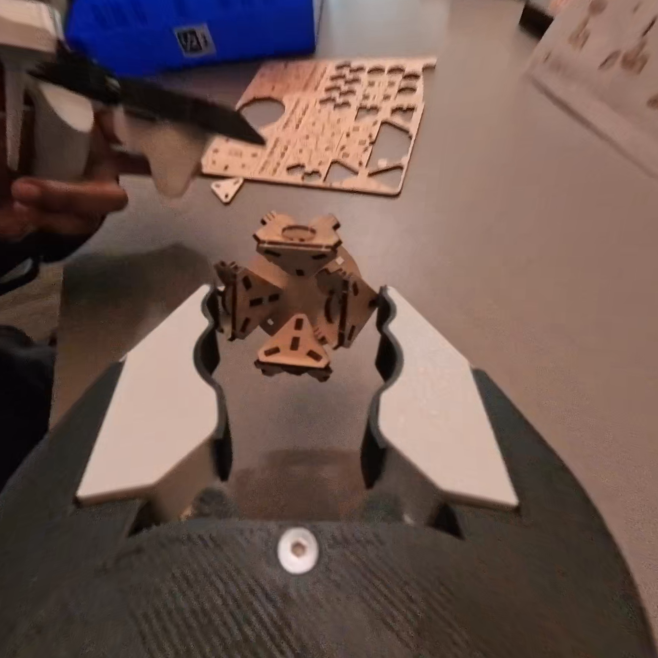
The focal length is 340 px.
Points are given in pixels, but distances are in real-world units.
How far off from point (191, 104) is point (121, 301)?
15.0cm

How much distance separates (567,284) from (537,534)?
20.7 centimetres

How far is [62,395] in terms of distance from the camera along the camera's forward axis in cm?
22.0

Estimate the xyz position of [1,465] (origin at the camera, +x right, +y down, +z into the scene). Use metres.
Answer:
(-0.224, 0.093, 0.216)

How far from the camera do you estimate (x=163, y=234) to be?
0.274 meters

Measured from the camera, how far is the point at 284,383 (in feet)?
0.692

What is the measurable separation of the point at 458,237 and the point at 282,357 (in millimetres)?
174

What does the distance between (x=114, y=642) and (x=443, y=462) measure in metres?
0.057

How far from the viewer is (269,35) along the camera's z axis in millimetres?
352

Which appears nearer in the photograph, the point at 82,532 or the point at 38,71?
the point at 82,532

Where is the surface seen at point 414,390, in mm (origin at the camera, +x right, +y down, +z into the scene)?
(20, 15, 85)

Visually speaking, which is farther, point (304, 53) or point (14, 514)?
point (304, 53)

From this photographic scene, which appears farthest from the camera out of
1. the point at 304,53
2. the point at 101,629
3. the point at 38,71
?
the point at 304,53

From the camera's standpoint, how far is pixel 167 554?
0.049m

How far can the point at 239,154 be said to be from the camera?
0.305 m

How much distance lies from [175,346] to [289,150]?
0.884 feet

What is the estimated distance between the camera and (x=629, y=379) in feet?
0.644

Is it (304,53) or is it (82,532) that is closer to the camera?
(82,532)

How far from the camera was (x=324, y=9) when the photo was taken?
413mm

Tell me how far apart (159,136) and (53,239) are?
101mm

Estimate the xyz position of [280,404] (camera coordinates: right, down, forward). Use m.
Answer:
(-0.030, 0.045, 0.206)

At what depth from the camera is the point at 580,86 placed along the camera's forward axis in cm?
27.9

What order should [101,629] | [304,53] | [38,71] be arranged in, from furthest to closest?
[304,53] > [38,71] > [101,629]
